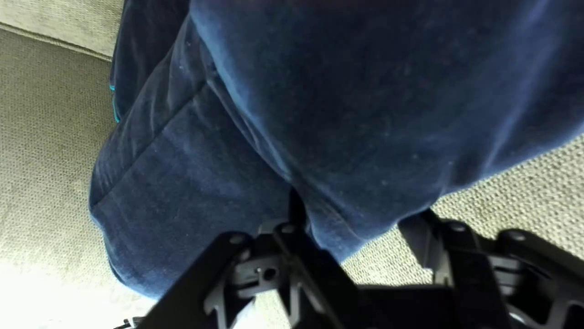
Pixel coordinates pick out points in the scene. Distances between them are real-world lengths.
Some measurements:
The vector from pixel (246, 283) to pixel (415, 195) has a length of 3.0 in.
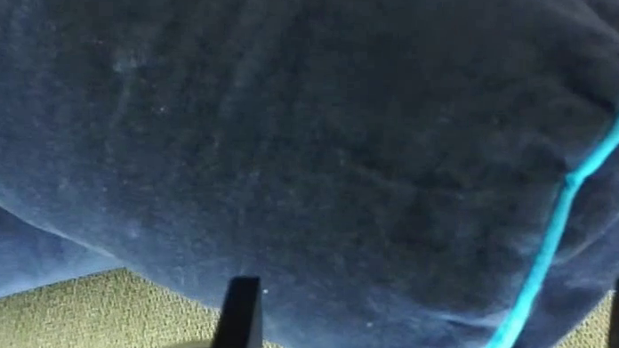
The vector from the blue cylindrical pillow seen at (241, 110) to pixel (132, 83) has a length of 1.5 in.
